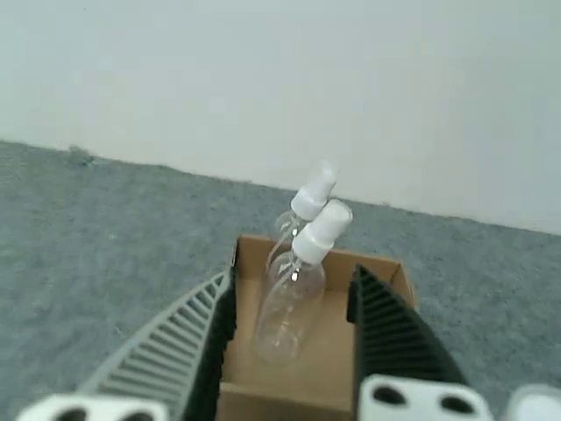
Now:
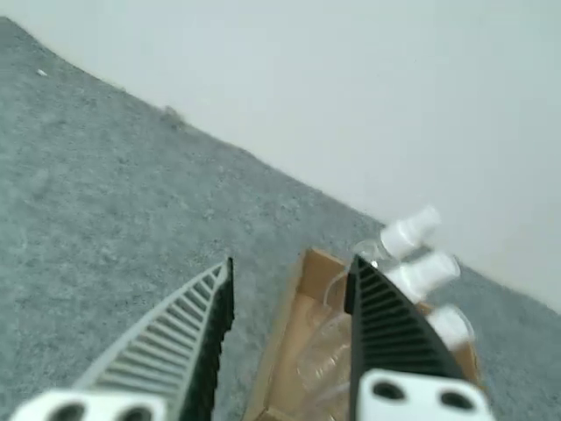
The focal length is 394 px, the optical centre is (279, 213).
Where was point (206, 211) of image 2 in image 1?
[135, 235]
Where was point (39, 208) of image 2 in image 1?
out of view
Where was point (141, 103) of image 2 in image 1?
[43, 150]
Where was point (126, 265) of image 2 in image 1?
[62, 309]
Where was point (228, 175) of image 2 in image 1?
[149, 194]
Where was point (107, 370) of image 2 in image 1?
on the gripper
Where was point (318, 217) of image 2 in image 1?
[248, 206]
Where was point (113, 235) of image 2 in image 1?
[41, 286]
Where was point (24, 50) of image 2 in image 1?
out of view
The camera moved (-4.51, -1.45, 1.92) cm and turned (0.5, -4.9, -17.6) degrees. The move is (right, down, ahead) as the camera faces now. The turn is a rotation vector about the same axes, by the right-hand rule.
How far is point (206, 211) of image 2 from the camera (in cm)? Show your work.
Same point in image 1: (135, 235)
Lens distortion: small
Without the rotation = (135, 235) rotated by (-0.5, 4.9, 17.6) degrees = (171, 199)
Shift in x = 171 - 206 = -35 px
Pixels from centre = 171 - 279 = -108 px
Depth = (focal length * move right - pixels from centre * move ahead) / shift = (394 * (-4.51) - (-108) * 1.92) / (-35) = (-1776.94 - (-207.36)) / (-35) = -1569.58 / (-35) = 44.8 cm
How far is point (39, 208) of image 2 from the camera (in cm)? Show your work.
Same point in image 1: out of view, so can't triangulate
Estimated depth ≈ 36.2 cm
